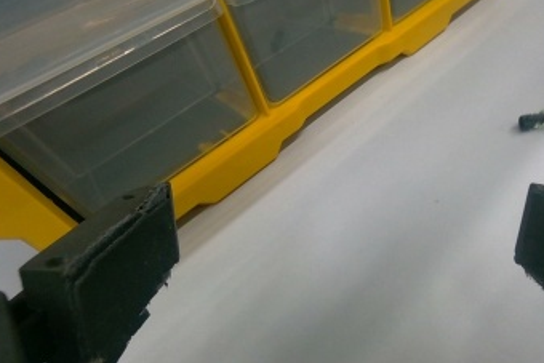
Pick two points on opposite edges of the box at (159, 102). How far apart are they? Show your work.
Physical span ~ 11.3 cm
Endpoints: (24, 171), (234, 65)
Span in pixels = sqrt((234 - 24)**2 + (171 - 65)**2) = 235 px
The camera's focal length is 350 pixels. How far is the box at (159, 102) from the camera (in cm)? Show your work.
Distance from the camera = focal length * physical span / span in pixels = 350 * 11.3 / 235 = 16.8 cm
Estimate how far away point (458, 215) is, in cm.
16.9
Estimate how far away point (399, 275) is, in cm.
15.5
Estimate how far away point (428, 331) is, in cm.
13.5
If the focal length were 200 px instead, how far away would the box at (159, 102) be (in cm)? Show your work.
Distance from the camera = focal length * physical span / span in pixels = 200 * 11.3 / 235 = 9.6 cm
